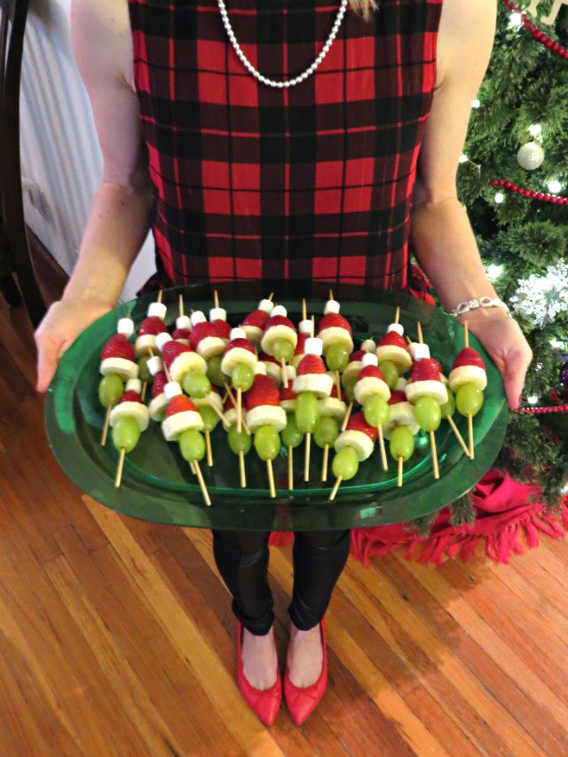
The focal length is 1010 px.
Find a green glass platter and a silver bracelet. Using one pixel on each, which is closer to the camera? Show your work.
Green glass platter: at (255, 505), depth ≈ 104.4 cm
Silver bracelet: at (479, 304), depth ≈ 121.4 cm
Compare the depths: 104.4 < 121.4
Closer to the camera: green glass platter
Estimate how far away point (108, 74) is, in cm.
111.9
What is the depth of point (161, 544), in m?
1.719
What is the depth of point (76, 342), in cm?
117.5
